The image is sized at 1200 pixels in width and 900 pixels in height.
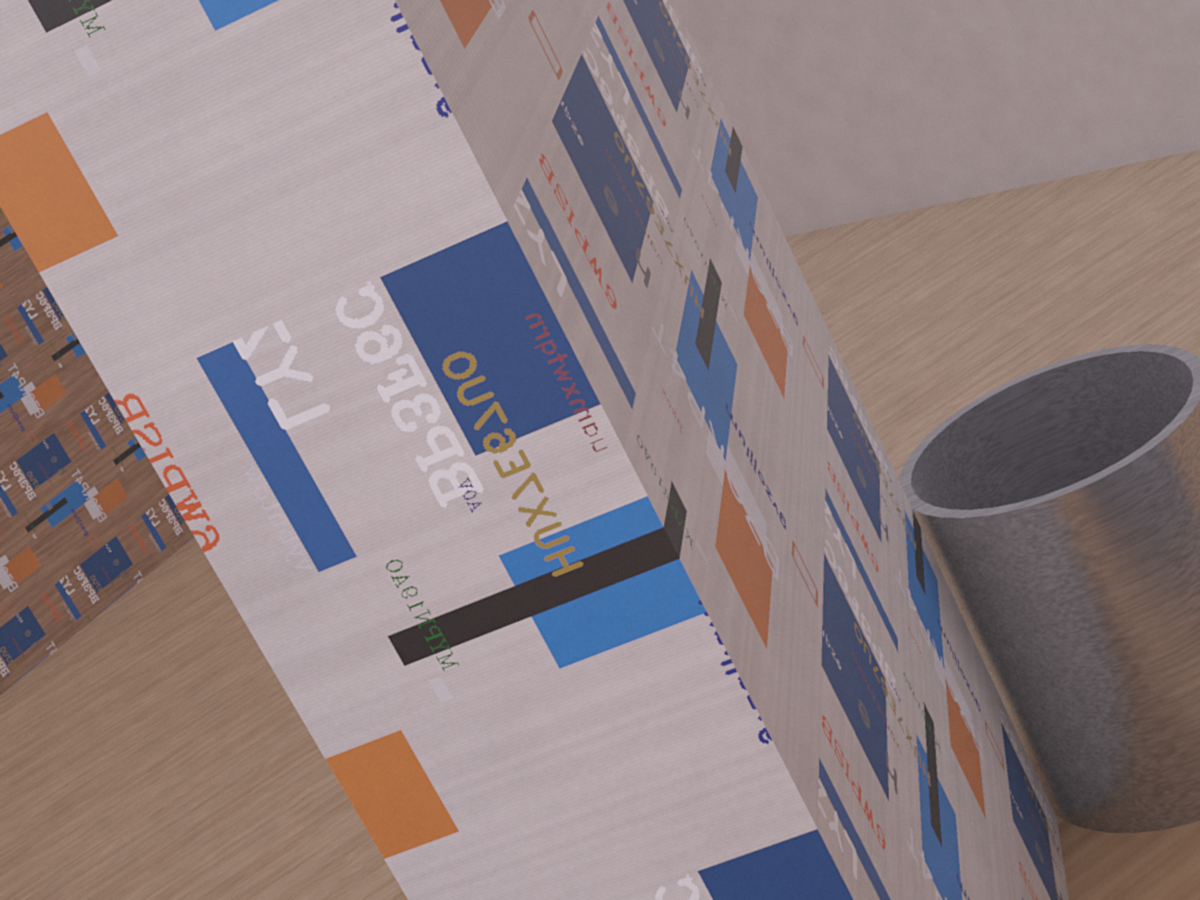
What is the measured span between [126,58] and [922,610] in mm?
229

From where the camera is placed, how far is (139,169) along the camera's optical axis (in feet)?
0.91

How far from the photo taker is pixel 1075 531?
469 millimetres

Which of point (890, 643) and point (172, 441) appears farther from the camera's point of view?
point (890, 643)

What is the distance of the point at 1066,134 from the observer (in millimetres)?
3597

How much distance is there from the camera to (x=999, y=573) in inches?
18.93

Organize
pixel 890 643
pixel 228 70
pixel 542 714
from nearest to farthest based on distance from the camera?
pixel 228 70, pixel 542 714, pixel 890 643

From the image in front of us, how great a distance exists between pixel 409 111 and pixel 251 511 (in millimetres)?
57

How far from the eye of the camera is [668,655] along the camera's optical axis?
0.974ft

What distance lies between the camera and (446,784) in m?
0.31

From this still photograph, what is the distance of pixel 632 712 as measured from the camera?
30.1 centimetres

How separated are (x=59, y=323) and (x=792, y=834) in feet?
12.28

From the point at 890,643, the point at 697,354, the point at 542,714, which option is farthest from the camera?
the point at 890,643

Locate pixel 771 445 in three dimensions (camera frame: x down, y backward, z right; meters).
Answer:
(-0.001, -0.374, 0.028)

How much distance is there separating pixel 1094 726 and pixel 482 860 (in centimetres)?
21.5

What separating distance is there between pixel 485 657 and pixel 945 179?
3559 millimetres

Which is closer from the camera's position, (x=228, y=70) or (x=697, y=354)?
(x=228, y=70)

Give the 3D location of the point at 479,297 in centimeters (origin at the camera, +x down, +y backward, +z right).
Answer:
(-1.8, -28.0, -1.5)

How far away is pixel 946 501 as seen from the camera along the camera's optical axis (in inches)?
20.58

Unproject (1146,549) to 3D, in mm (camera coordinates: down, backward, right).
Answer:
(20, -471, 111)

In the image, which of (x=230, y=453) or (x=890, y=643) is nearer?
(x=230, y=453)

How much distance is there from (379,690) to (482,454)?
0.122 ft

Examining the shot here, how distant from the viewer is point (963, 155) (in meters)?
3.73
